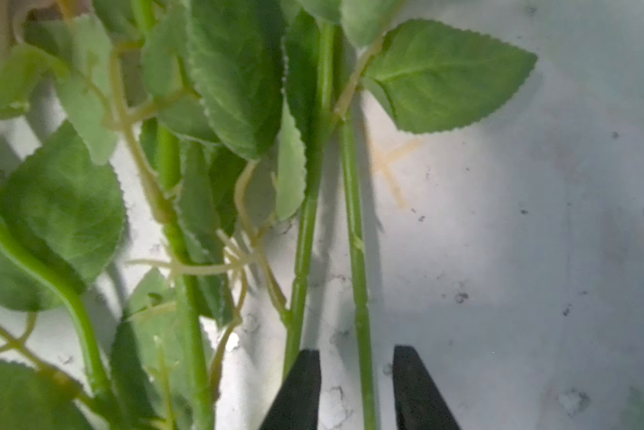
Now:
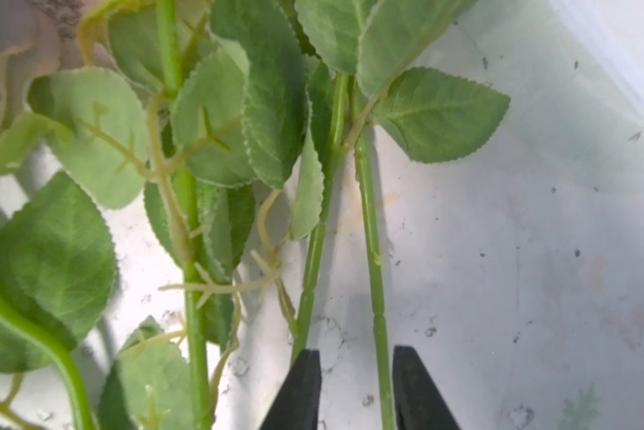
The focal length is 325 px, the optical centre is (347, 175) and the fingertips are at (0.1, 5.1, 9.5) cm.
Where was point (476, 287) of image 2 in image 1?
[517, 249]
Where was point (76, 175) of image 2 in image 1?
[75, 122]
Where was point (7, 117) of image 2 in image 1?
[7, 52]
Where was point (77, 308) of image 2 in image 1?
[86, 253]
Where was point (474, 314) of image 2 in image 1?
[514, 280]
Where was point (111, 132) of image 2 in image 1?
[99, 82]
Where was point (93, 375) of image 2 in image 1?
[106, 323]
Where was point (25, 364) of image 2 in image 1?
[38, 304]
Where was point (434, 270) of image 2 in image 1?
[465, 227]
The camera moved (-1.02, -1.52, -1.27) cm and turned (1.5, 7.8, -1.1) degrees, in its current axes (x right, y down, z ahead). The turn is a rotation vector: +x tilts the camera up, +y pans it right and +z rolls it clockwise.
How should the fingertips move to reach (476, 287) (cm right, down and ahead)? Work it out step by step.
Match in image 1: (517, 249)
Lens distortion: small, but non-square pixels can throw off triangulation
Depth by eye ≈ 14.1 cm
Right of the camera ≈ 5.6 cm
Down from the camera ≈ 4.5 cm
Offset = (right, down, depth) − fingertips = (5.6, 4.5, 14.1) − (0.1, 5.1, 9.5) = (5.5, -0.6, 4.6) cm
Is that point where the fingertips would close? no
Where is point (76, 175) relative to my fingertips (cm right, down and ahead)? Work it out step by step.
Match in image 1: (75, 122)
Lens distortion: small
With the camera's turn undone = (75, 122) rotated by (-1.5, -7.8, 1.1) degrees = (-8, 118)
Disparity in x = -8 − 76 = -84 px
Pixels from centre = -8 − 347 = -355 px
Depth = (focal length × move right − pixels from centre × move ahead) ÷ disparity = (325 × (-1.02) − (-355) × (-1.27)) ÷ (-84) = (-331.5 − 450.85) ÷ (-84) = -782.35 ÷ (-84) = 9.3 cm
Right of the camera = (x − centre x) × depth ÷ focal length = (76 − 347) × 9.3 ÷ 325 = -7.8 cm
Down from the camera = (y − centre y) × depth ÷ focal length = (175 − 175) × 9.3 ÷ 325 = 0.0 cm
Offset = (right, down, depth) − fingertips = (-7.8, 0.0, 9.3) − (0.1, 5.1, 9.5) = (-7.9, -5.1, -0.2) cm
Is that point where the fingertips would close? no
